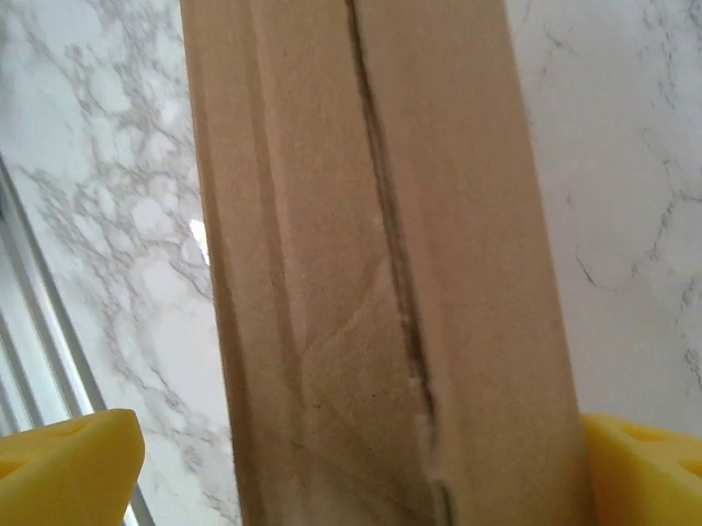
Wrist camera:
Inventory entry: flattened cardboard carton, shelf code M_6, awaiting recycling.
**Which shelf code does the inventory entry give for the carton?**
M_6

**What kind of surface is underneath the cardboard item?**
The cardboard is above a white surface with grey marble-like veins.

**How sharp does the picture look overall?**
It is a little soft and grainy, though the main shapes are easy to make out.

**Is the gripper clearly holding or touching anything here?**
Its right yellow finger appears to be right beside or against the brown cardboard, but a firm grip isn't clear.

**is the spot seen at x=27, y=330 on the gripper's right side
Yes or no?**
No.

